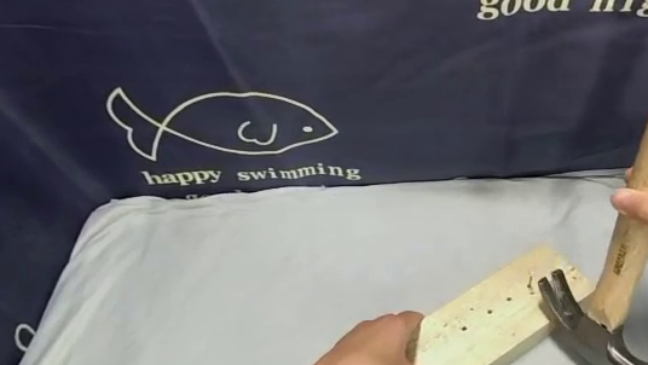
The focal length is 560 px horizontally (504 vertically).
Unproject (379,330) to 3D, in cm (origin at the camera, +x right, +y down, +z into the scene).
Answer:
(4.2, 12.5, 42.6)

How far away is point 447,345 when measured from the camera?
0.49 m

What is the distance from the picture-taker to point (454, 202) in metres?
0.66

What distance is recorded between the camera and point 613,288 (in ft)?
1.31

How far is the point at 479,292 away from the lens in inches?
20.63

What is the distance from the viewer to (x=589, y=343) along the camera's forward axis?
1.441ft

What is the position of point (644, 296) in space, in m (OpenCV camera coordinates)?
(0.327, 0.130, 0.521)

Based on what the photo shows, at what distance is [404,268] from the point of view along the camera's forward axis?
0.62 meters

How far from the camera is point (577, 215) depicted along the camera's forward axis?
0.60 m

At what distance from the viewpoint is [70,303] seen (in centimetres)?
67.7

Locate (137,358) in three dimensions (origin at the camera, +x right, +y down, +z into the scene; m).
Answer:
(-0.182, 0.197, 0.609)

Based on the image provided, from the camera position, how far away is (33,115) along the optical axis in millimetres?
658

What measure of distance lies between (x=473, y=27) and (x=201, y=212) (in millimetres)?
422
